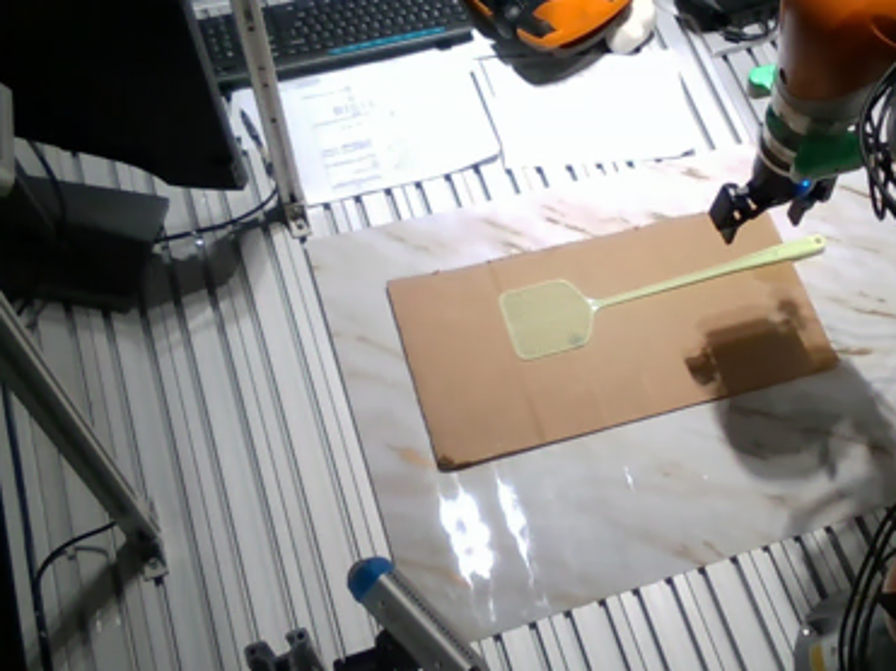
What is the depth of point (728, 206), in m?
1.248
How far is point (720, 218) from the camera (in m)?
1.269
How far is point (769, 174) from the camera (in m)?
1.209
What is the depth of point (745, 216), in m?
1.274
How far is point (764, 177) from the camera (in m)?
1.218
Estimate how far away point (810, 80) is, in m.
1.039
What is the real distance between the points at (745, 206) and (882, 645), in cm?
52.4
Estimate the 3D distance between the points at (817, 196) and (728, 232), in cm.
11.5
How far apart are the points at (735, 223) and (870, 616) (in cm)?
48.8
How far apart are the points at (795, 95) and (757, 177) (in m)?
0.166
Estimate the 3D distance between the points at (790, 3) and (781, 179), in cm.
23.5
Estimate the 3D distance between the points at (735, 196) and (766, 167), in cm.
5.0
